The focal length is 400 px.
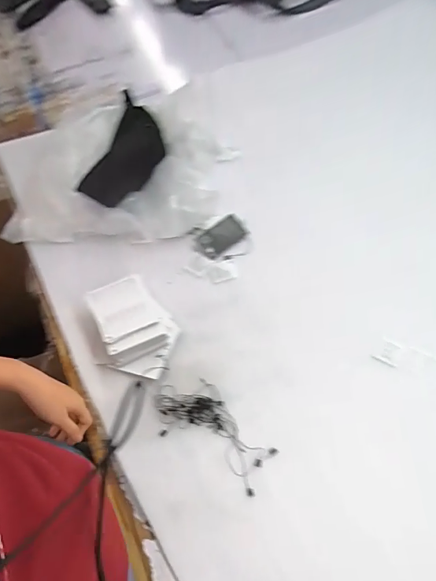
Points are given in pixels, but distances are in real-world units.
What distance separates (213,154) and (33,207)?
368 millimetres

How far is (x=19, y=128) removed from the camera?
0.99 meters

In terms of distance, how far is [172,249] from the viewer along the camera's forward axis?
2.467 ft

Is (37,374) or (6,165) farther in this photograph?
(6,165)

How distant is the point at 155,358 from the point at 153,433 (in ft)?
0.40

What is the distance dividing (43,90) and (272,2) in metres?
0.72

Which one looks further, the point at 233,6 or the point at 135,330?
the point at 233,6

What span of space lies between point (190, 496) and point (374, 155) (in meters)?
1.24

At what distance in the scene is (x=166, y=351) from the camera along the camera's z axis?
0.63 m

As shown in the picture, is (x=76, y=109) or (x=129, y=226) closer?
(x=129, y=226)

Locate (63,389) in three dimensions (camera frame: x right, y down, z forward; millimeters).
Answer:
(-209, 141, 522)

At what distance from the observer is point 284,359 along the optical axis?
637 millimetres

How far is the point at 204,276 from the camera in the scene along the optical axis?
28.25 inches

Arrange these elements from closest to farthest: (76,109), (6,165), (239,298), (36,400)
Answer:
1. (36,400)
2. (239,298)
3. (6,165)
4. (76,109)

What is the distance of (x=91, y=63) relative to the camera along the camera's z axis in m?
1.10

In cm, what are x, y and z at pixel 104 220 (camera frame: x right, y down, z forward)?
(-20.3, -10.9, 75.8)

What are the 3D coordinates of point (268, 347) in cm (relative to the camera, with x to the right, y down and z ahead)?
(8.0, 10.1, 64.1)

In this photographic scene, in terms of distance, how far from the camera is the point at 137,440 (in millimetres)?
544

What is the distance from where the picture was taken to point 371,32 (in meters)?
1.22

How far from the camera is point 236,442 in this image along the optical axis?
0.54 m

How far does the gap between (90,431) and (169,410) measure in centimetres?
12.4

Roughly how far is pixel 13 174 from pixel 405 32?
3.605 ft

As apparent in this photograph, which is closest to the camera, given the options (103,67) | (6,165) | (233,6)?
(6,165)
